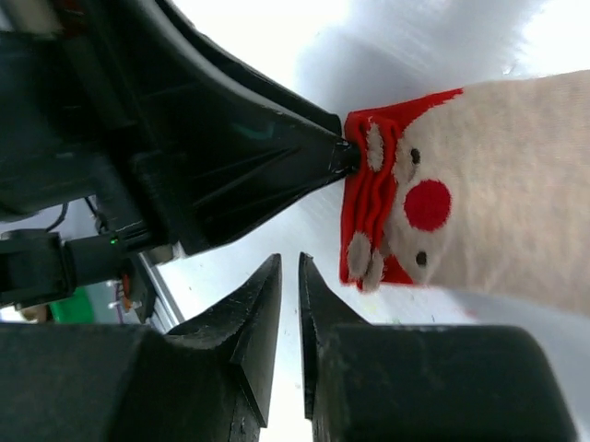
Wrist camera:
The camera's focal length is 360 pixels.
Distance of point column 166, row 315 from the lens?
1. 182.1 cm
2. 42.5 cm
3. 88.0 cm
2
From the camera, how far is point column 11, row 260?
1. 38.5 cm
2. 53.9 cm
1
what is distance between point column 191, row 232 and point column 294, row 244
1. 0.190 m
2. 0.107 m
2
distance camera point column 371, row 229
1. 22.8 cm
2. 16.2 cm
2
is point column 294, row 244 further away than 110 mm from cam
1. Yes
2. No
1
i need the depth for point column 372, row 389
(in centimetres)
3.0 cm
